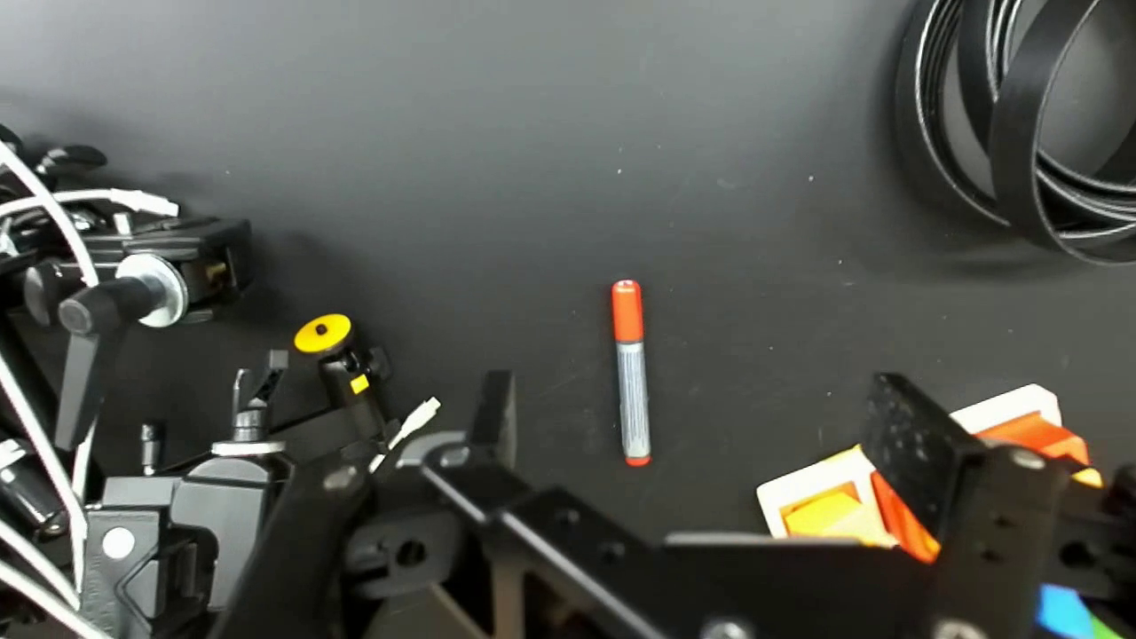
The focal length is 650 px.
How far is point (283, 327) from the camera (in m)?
0.424
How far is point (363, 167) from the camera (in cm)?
39.4
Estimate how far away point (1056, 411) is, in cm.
45.7
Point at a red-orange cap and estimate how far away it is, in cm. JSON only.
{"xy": [625, 289], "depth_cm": 40.9}
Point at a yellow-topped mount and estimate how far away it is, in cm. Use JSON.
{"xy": [325, 331], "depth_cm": 38.9}
